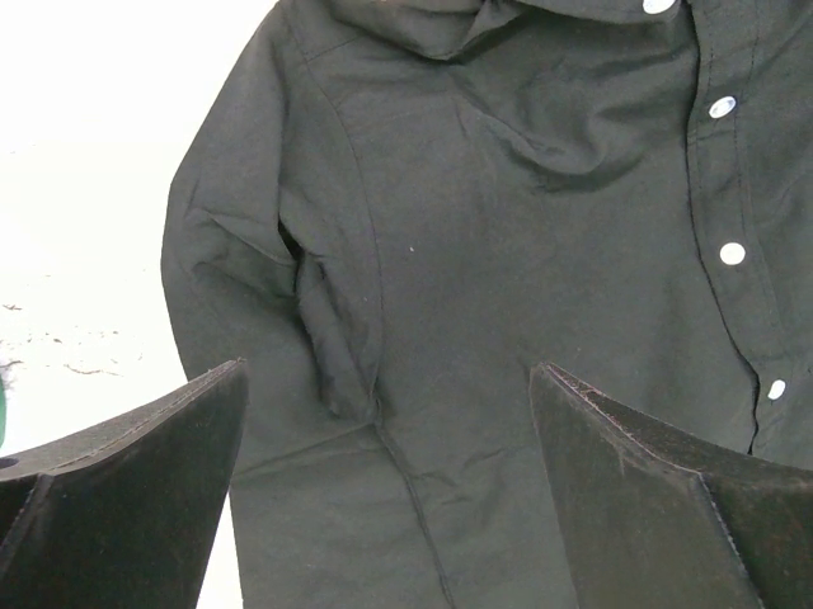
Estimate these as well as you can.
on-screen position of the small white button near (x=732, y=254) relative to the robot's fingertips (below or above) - Above
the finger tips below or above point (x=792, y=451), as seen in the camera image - Above
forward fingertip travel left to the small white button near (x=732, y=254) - 130 mm
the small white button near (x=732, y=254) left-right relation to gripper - Right
